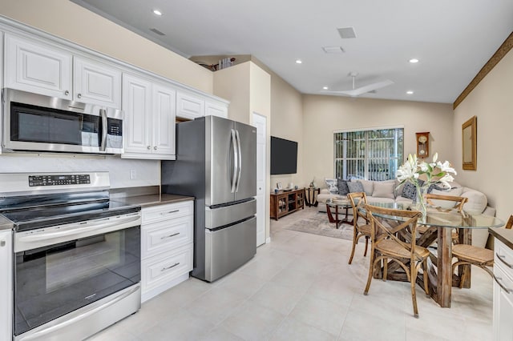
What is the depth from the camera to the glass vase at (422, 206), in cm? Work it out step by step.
Opposite edges: (423, 186), (422, 222)
Physical size across the view ≈ 39.6 cm
Apparent size = √((423 − 422)² + (222 − 186)²) = 36 px
Focal length ≈ 240 px
Depth = focal length × physical size ÷ apparent size = 240 × 39.6 ÷ 36 = 264.0 cm
